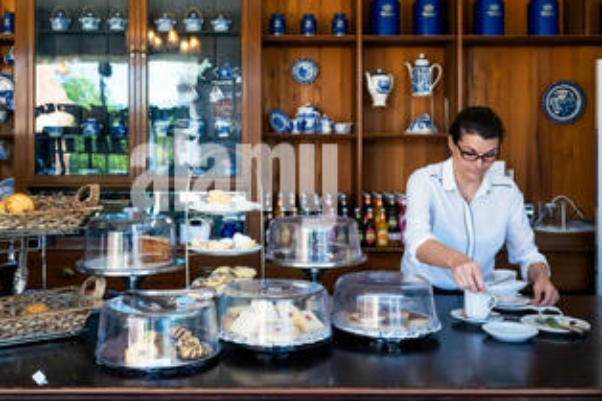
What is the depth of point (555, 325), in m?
1.78
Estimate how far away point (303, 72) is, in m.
4.03
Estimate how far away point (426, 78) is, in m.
3.88
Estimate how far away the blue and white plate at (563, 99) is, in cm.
401.6
